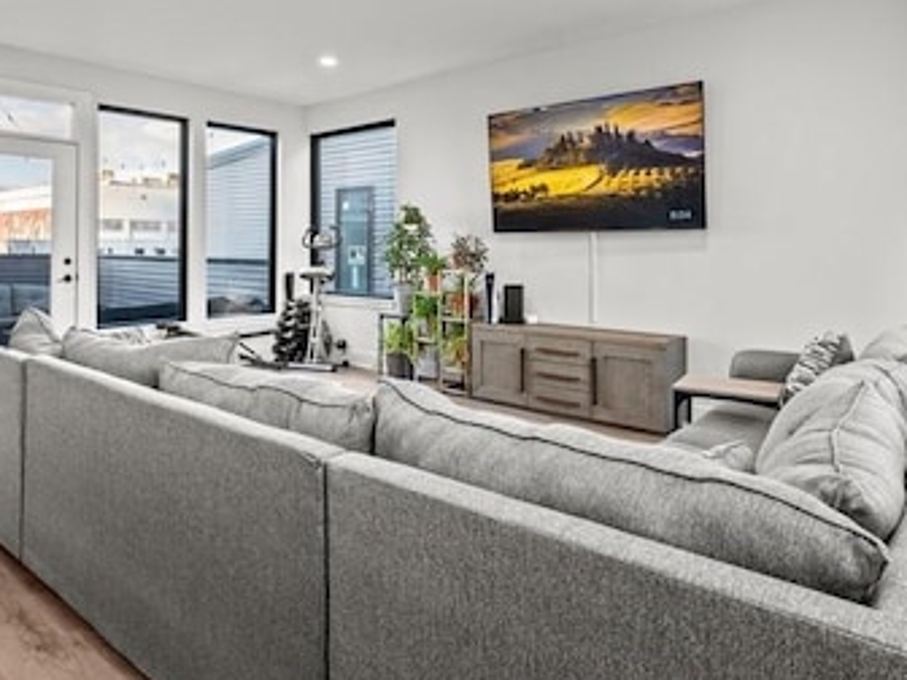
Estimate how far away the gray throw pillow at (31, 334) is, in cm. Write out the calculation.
Edge pixels: (8, 337), (62, 337)
Physical span ≈ 21.2 cm
Apparent span = 62 - 8 = 54 px
Focal length ≈ 740 px
Depth = focal length · physical span / apparent span = 740 · 21.2 / 54 = 290.5 cm
